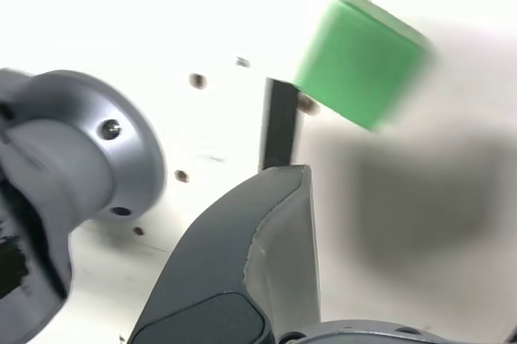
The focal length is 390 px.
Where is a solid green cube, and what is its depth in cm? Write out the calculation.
Position in the image: (364, 59)
Endpoints: (318, 35), (405, 89)
Apparent span = √((405 − 318)² + (89 − 35)²) = 102 px
Physical span ≈ 4.1 cm
Distance = focal length × physical span / apparent span = 390 × 4.1 / 102 = 15.7 cm
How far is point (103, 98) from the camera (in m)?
0.222
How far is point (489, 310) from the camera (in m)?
0.257
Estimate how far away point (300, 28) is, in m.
0.188
